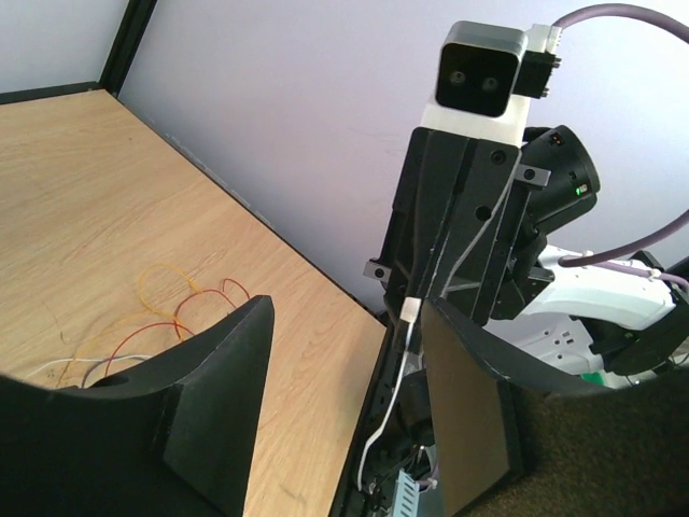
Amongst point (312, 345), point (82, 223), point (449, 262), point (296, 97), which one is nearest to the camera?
point (449, 262)

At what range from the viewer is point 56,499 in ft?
0.149

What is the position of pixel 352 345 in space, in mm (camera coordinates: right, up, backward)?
(13, -152, -751)

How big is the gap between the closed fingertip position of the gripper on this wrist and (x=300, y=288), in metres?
0.616

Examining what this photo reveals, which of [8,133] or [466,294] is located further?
[8,133]

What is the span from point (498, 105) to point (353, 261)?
659 mm

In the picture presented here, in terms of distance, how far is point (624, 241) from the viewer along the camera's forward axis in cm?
70.3

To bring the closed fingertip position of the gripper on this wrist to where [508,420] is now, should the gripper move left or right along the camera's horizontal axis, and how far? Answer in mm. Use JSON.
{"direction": "right", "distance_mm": 32}

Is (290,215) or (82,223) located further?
(290,215)

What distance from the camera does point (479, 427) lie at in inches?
3.19

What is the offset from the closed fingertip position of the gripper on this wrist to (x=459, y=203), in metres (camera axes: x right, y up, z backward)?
(0.064, 0.047, -0.065)

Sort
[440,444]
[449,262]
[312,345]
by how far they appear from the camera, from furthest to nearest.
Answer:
[312,345], [449,262], [440,444]

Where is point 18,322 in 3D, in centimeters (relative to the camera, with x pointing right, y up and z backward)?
(-34.4, -6.6, -43.9)

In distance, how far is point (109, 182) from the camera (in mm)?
638

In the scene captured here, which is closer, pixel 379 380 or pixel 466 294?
pixel 466 294

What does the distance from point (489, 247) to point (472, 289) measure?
0.025 m

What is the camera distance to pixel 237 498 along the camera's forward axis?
102mm

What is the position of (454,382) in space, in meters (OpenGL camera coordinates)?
(0.026, -0.029, -0.099)

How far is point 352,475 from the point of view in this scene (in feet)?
1.870

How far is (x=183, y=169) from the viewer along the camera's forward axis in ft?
2.505

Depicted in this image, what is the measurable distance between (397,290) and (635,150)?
23.79 inches

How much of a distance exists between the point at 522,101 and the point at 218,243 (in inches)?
22.20

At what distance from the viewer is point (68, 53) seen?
2.309 feet

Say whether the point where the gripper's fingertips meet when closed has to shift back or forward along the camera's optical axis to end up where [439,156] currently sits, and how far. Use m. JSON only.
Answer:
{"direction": "forward", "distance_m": 0.074}

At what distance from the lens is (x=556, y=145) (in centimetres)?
28.7

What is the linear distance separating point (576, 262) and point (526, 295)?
69 mm

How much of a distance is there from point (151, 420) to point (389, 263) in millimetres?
206
